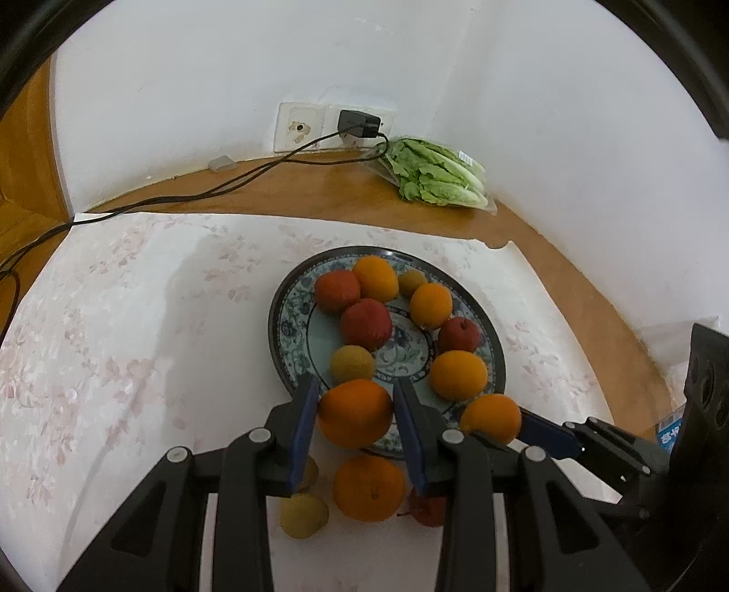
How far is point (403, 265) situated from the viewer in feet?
0.80

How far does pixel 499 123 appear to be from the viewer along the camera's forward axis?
45.2 centimetres

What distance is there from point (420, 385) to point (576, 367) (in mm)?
208

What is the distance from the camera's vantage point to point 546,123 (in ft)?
1.23

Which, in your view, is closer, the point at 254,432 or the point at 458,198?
the point at 254,432

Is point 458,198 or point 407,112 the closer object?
point 458,198

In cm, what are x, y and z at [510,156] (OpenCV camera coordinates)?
(34.6, -33.8, 47.4)

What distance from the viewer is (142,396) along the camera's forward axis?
0.419 ft

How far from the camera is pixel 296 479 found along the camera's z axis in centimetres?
7.0

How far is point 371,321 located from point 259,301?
85 mm

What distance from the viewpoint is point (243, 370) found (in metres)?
0.16

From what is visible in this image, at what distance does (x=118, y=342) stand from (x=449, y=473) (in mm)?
205

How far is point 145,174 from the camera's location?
26.8cm

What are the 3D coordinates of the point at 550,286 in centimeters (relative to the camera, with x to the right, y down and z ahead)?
(31.0, -3.7, 35.6)

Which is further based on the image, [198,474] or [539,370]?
[539,370]

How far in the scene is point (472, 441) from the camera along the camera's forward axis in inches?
2.92

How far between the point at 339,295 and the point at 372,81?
1.543 feet
